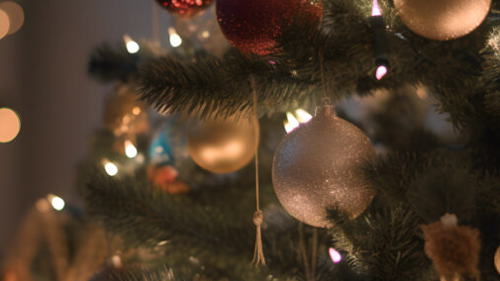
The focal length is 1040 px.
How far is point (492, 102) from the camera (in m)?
0.771
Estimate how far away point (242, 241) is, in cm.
92.3
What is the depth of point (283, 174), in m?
0.767
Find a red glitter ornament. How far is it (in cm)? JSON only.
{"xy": [266, 0], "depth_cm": 76.5}
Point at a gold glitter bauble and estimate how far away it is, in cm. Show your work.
Location: (323, 169)
Edges: (311, 224), (332, 108)
Size in pixels = √((332 - 311)² + (224 - 108)²) = 118 px
Physical size ≈ 8.6 cm
Depth = focal length × physical size / size in pixels = 1040 × 8.6 / 118 = 75.8 cm
